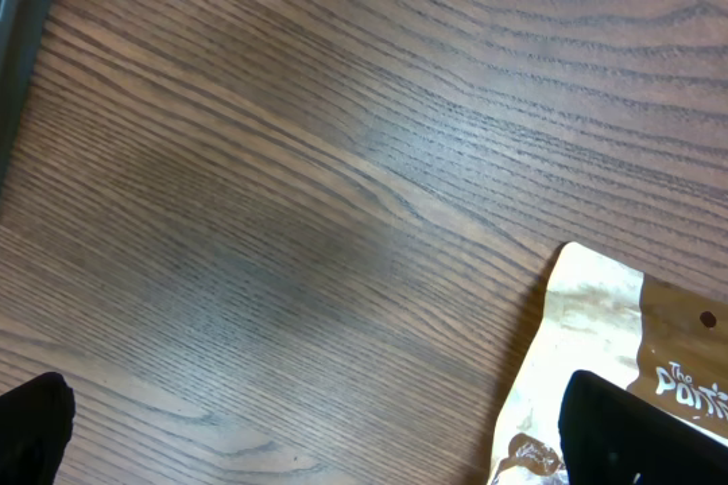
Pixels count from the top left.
if the hand moves 20 cm straight ahead, does it still fall short of the beige snack pouch
True or false?
=> false
Relative to the gripper, is the beige snack pouch on the left? True or false?
=> false
